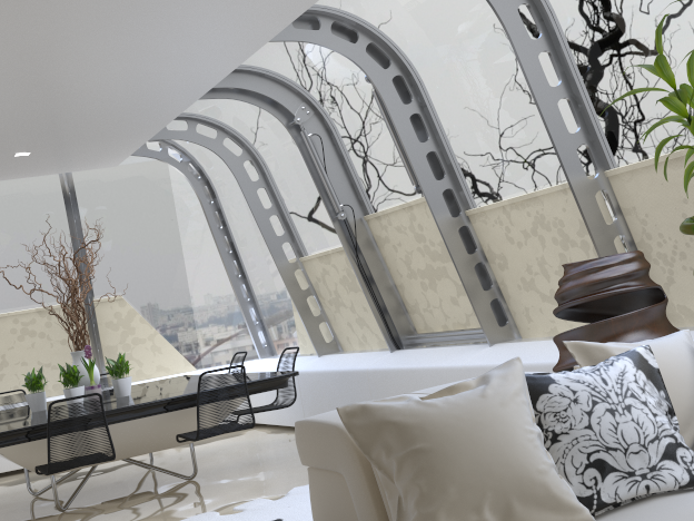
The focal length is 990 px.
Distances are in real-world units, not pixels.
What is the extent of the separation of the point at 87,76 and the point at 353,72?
2135 millimetres

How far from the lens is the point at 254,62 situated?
8.04m

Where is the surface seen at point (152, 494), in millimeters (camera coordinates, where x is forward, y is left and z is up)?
(7726, 1501, -1818)

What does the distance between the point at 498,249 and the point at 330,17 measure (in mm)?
2015

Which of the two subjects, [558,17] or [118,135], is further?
[118,135]

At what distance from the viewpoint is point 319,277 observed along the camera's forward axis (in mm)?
9753

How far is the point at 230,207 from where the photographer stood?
1107cm

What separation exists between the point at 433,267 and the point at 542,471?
519cm

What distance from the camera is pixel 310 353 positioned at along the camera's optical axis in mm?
10773

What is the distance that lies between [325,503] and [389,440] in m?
0.64

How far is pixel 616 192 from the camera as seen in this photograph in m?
5.81

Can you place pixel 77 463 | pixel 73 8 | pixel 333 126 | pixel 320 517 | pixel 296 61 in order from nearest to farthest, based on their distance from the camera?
pixel 320 517 < pixel 73 8 < pixel 77 463 < pixel 296 61 < pixel 333 126

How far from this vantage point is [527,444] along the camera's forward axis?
278 cm

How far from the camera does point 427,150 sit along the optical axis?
23.5ft

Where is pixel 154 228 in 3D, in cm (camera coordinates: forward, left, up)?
(1124, 215, 35)

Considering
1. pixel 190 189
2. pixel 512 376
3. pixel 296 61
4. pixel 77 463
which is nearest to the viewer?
pixel 512 376

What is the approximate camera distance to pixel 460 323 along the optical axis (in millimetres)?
7918

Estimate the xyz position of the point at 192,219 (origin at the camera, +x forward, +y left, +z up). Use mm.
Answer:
(11328, 1735, 456)

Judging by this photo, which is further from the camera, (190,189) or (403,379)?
(190,189)

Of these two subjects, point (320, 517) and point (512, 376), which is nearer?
point (512, 376)

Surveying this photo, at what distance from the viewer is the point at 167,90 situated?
7092 mm

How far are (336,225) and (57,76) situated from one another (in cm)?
291

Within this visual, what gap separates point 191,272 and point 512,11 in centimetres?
656
